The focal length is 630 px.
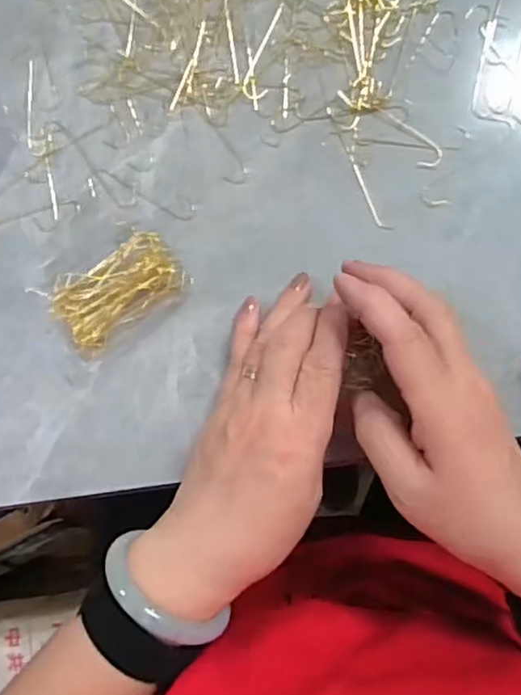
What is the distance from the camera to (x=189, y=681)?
281 mm

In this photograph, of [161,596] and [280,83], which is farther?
[280,83]

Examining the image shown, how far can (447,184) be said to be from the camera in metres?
0.343

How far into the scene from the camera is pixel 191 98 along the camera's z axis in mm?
364

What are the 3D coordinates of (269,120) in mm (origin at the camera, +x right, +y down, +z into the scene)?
(5, -126, 357)

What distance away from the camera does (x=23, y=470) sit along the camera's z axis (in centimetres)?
35.5

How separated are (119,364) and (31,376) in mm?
51

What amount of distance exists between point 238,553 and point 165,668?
0.067 metres

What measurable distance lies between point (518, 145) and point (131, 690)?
340 mm

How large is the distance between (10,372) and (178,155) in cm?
15.4

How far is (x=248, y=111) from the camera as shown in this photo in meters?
0.359

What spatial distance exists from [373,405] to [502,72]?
0.658ft

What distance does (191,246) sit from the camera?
1.169 ft

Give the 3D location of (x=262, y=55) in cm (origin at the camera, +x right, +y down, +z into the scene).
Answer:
(0.2, -16.2, 36.0)

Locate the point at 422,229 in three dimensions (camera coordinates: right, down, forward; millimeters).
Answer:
(88, -64, 343)

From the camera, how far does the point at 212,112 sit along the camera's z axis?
1.188 ft

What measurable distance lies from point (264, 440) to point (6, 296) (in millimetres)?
180

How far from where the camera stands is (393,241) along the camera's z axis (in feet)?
1.123

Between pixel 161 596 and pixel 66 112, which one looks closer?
pixel 161 596

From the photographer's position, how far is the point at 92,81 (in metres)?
0.372

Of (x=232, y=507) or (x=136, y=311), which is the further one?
(x=136, y=311)
